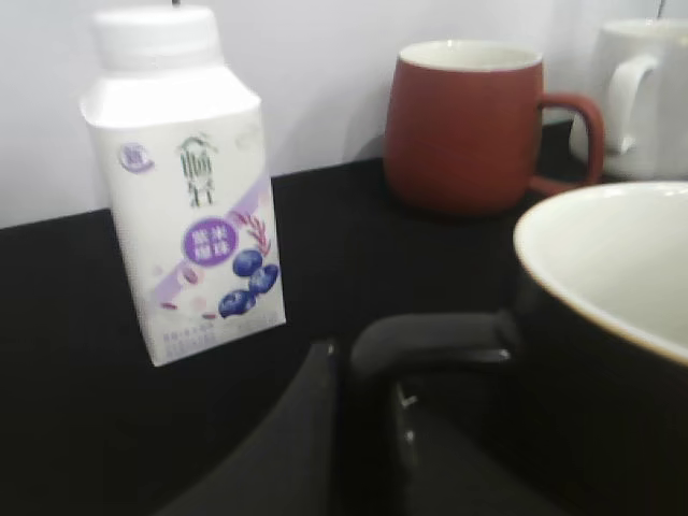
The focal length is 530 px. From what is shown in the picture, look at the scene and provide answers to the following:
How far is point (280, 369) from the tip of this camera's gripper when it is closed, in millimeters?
84

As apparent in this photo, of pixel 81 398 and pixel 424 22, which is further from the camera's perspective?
pixel 424 22

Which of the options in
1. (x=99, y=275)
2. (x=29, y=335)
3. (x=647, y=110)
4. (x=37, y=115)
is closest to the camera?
(x=29, y=335)

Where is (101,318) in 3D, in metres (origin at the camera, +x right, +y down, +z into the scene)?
(-0.103, 0.033, 0.226)

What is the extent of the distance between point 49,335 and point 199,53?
131 mm

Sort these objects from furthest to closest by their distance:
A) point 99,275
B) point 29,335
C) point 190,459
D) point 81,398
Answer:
point 99,275, point 29,335, point 81,398, point 190,459

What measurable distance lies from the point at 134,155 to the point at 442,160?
0.553 feet

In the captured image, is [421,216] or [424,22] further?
[424,22]

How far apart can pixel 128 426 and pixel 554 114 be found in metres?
0.406

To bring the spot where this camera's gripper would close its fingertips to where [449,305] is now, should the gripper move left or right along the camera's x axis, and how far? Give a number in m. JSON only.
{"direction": "right", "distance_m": 0.044}

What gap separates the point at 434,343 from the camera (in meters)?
0.092

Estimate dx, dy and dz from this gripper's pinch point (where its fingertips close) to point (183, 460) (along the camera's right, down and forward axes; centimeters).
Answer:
(-5.2, 3.7, 4.6)

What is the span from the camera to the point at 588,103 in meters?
0.274

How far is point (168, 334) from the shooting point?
0.198m

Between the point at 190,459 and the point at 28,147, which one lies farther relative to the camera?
the point at 28,147

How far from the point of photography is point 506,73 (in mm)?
269

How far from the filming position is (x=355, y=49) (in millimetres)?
348

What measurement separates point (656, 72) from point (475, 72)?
0.425 feet

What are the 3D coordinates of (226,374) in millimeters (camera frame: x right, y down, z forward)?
(-44, 50, 197)

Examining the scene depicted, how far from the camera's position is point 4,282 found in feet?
0.825

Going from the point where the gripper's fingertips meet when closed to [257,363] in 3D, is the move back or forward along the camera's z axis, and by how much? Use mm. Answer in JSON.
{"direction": "forward", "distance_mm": 82}

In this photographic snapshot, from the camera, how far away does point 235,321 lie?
210 millimetres

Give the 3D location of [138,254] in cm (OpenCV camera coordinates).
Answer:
(-7.1, 0.5, 18.2)

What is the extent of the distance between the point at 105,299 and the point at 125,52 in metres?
0.117

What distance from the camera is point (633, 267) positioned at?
131mm

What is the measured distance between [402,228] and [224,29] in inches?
6.07

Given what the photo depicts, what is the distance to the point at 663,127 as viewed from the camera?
330 mm
